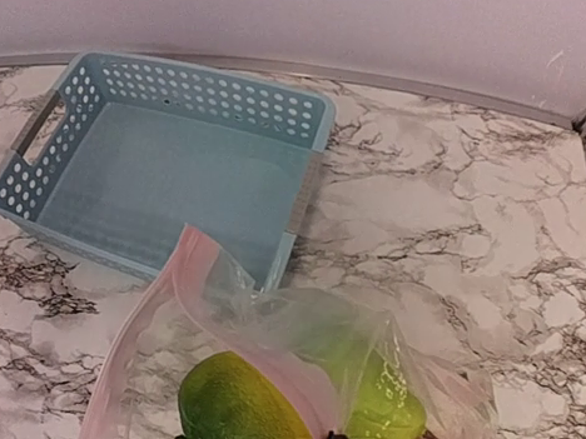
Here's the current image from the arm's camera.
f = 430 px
the spot at x=527, y=139 ↔ the spot at x=185, y=141 distance (cm)	42.4
the spot at x=144, y=178 distance from viewpoint (cm)	44.5
the spot at x=30, y=28 depth (from camera) (cm)	51.1
